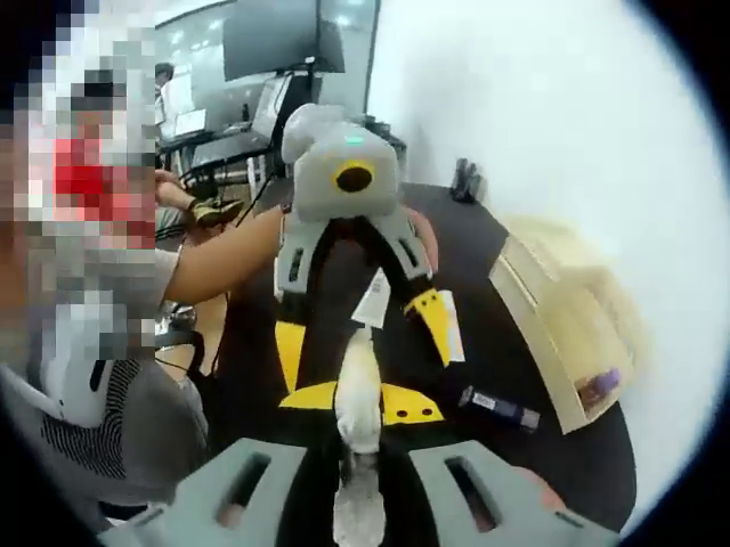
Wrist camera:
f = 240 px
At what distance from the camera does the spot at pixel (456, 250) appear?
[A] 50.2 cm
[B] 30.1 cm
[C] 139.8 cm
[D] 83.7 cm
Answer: [A]
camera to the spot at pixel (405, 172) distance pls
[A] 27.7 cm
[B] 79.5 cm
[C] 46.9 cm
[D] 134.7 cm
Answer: [D]
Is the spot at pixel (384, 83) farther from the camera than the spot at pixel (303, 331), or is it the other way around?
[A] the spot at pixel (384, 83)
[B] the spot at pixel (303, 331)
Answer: [A]
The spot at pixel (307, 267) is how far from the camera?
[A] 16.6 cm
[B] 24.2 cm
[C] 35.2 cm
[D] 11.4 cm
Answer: [A]
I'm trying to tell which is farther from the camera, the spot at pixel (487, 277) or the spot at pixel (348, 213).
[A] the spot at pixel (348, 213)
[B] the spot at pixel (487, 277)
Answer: [B]
